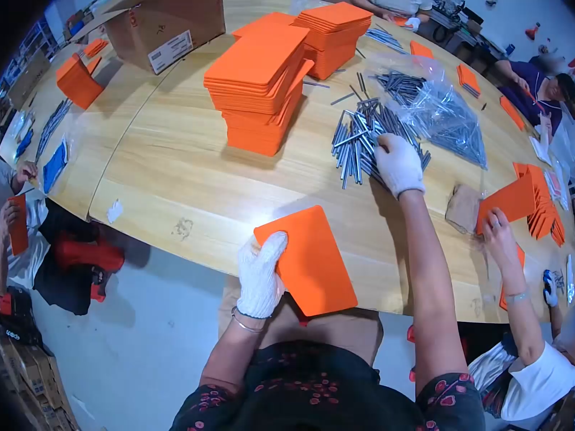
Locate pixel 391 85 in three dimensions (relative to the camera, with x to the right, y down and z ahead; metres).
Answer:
(0.279, -0.371, 0.494)

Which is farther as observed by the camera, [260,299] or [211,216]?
[211,216]

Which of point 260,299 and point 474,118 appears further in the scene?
point 474,118

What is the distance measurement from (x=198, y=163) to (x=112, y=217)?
0.754ft

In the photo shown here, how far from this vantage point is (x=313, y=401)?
0.737 feet

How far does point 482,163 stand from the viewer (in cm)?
45.2

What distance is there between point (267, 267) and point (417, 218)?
24.4 centimetres

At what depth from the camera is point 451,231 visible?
0.400 meters

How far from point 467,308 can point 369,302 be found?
0.276 m

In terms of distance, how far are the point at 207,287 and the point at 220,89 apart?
3.035 feet

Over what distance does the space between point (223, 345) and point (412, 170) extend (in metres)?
0.429

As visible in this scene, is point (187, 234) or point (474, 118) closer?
point (187, 234)

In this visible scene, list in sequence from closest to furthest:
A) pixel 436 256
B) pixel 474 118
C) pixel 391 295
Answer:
pixel 436 256
pixel 391 295
pixel 474 118

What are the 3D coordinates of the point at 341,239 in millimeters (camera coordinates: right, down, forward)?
(95, 43, 386)

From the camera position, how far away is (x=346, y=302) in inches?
13.41

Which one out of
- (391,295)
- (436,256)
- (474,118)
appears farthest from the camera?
(474,118)

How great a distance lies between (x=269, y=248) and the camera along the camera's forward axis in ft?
0.939

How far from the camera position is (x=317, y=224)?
0.936 ft

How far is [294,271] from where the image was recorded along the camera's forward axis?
1.041 ft

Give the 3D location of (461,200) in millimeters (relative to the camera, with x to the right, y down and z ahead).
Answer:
(397, -42, 397)

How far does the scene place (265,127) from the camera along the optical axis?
33.1cm

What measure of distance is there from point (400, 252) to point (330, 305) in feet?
0.557

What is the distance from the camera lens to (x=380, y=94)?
48.6cm
